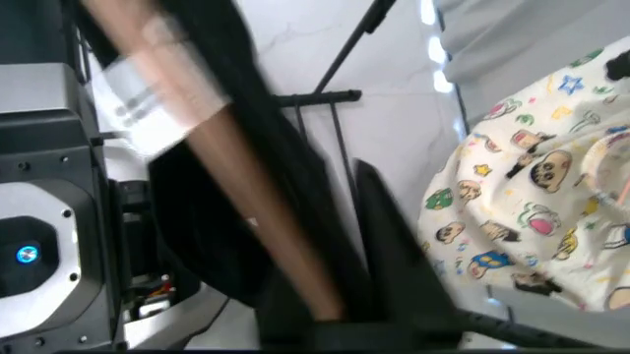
Question: How far away does the spot at pixel x=519, y=220 sit from the point where this was shot?
1) 307 centimeters
2) 80 centimeters
3) 156 centimeters
4) 41 centimeters
Answer: 4)

Question: checking depth order, the spot at pixel x=330, y=128 or the spot at pixel x=22, y=112 nearer the camera?
1) the spot at pixel x=22, y=112
2) the spot at pixel x=330, y=128
Answer: 1)

Question: Hey, which is nearer the camera, the spot at pixel x=455, y=139 or the spot at pixel x=52, y=212?
1) the spot at pixel x=52, y=212
2) the spot at pixel x=455, y=139
Answer: 1)

Question: Along the viewing direction, how far away is the spot at pixel x=362, y=43?
1) 30 centimeters
2) 82 centimeters
3) 134 centimeters
4) 50 centimeters
Answer: 3)

Question: What distance is the spot at pixel x=291, y=101 from the camera at?
1) 118 centimeters
2) 245 centimeters
3) 352 centimeters
4) 170 centimeters
Answer: 1)

Question: Now find how far the spot at pixel x=455, y=139 is from the spot at pixel x=52, y=212.
1) 139 centimeters
2) 64 centimeters
Answer: 1)

Question: Straight-line distance, the spot at pixel x=519, y=220 to the spot at pixel x=362, y=43?
1) 112 centimeters
2) 65 centimeters
Answer: 1)

